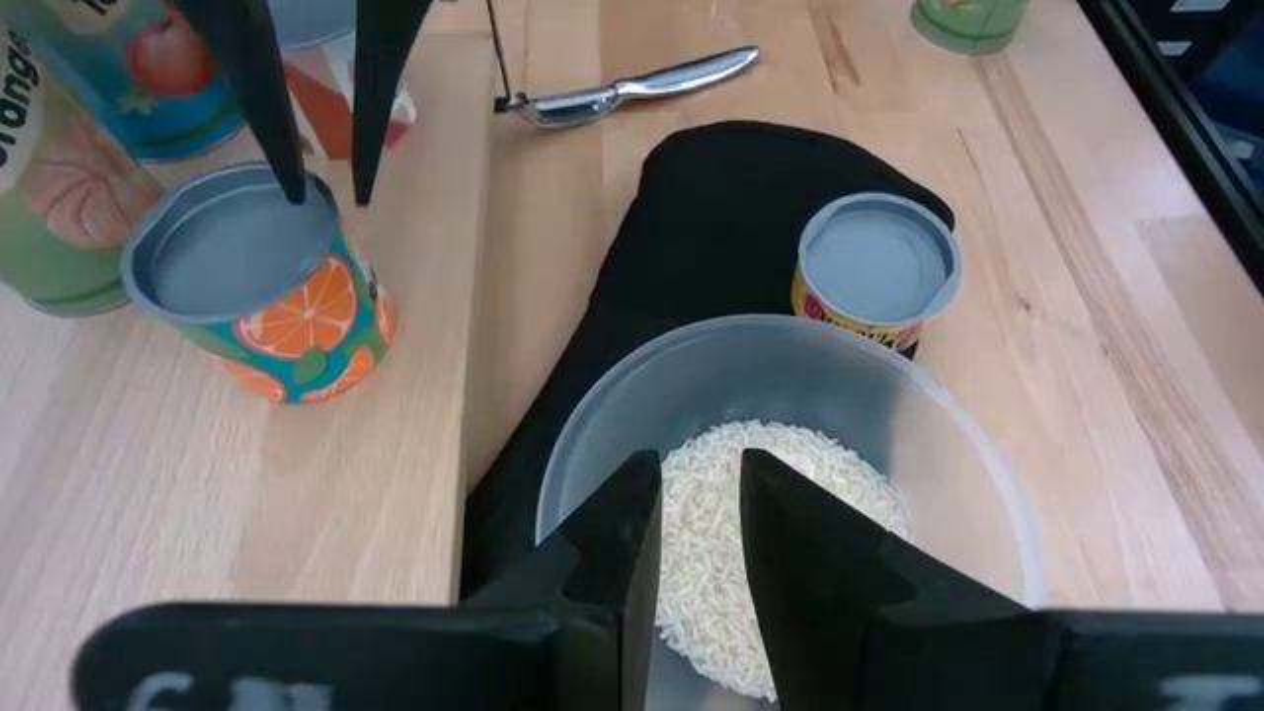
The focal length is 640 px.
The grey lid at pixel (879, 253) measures 6.4 cm across.
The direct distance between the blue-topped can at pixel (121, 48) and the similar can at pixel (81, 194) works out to 6.9 cm.
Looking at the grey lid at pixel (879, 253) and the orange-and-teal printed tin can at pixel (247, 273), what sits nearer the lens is the orange-and-teal printed tin can.
